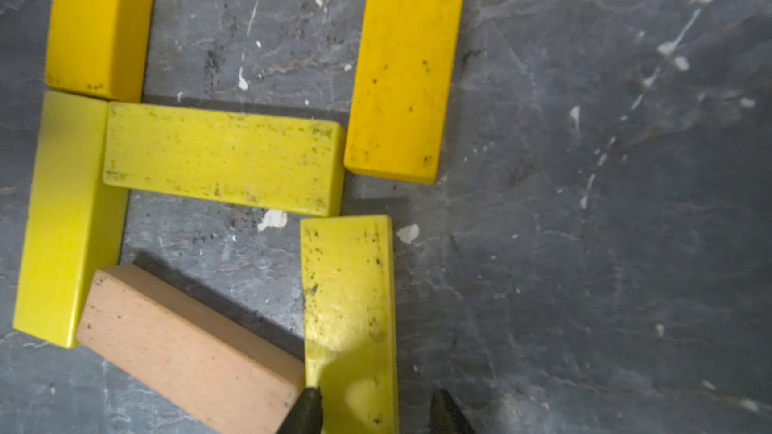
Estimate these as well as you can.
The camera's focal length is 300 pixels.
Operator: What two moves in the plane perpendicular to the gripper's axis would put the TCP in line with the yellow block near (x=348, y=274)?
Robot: Left: 1.0 cm; up: 3.5 cm.
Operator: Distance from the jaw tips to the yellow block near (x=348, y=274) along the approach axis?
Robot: 1.5 cm.
